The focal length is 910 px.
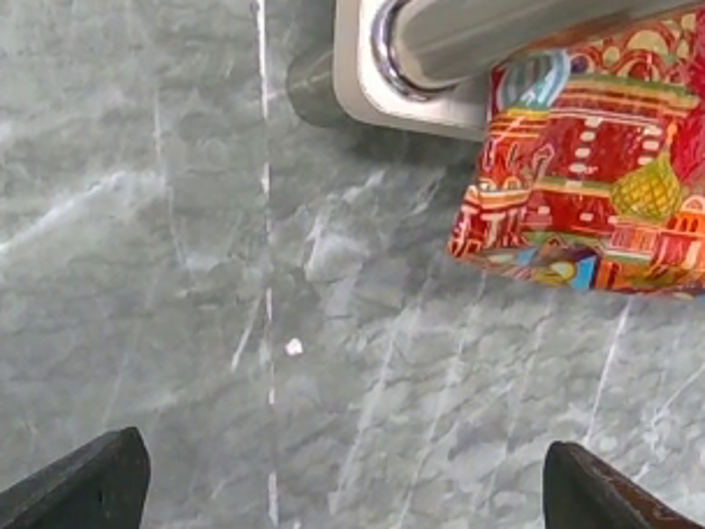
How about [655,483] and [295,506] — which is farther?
[655,483]

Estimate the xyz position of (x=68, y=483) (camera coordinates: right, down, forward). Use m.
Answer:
(-0.036, 0.028, 0.115)

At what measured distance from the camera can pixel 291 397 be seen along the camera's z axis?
0.306 meters

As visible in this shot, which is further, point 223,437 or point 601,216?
point 223,437

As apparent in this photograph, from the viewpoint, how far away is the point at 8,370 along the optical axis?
263 mm

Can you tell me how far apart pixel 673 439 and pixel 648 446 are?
16 millimetres

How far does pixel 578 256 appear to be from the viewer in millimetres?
244

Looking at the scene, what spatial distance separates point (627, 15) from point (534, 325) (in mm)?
190

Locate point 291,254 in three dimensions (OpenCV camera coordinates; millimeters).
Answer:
(-20, -3, 307)

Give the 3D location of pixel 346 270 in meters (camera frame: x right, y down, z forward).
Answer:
(-0.002, 0.002, 0.316)

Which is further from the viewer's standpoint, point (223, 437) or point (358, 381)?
point (358, 381)

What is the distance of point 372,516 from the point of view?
32.1 centimetres

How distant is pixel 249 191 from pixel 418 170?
6.6 cm

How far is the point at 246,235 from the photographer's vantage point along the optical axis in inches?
11.76

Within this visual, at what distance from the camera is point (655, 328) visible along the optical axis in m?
0.388

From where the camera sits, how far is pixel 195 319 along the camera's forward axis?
11.43 inches

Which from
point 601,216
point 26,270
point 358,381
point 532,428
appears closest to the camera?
point 601,216

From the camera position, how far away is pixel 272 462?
0.992 feet

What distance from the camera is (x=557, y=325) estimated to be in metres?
0.361

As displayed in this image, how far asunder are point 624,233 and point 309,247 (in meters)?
0.109

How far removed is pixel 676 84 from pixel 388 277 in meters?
0.122

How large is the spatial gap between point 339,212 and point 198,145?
54mm

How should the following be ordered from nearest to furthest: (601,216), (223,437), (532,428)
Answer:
(601,216)
(223,437)
(532,428)
